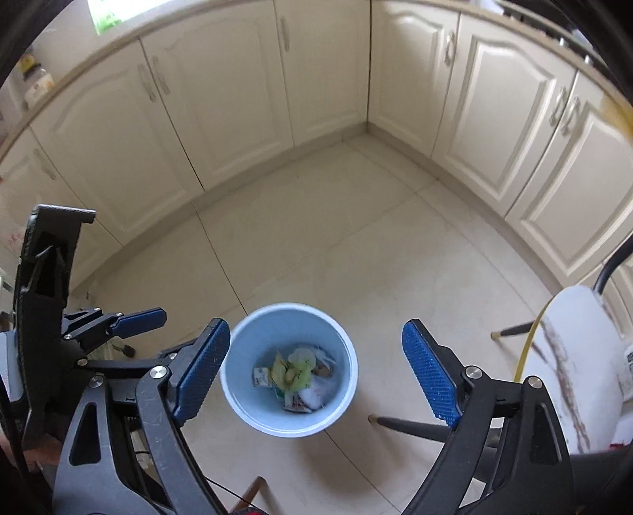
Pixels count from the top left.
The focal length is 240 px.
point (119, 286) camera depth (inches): 32
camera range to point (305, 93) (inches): 34
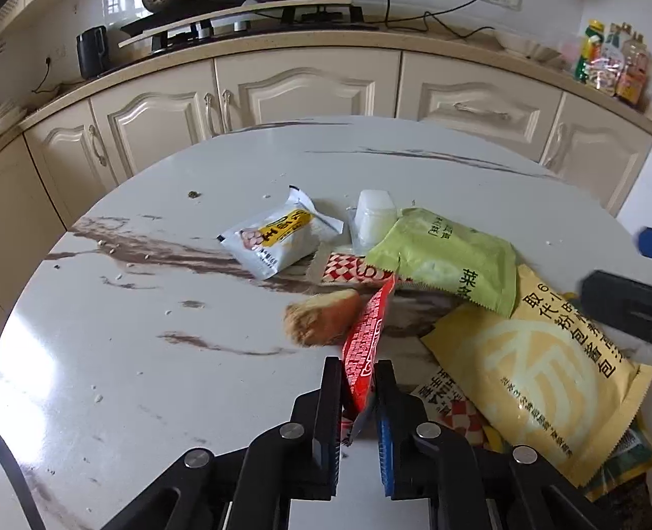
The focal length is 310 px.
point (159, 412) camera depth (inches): 5
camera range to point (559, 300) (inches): 5
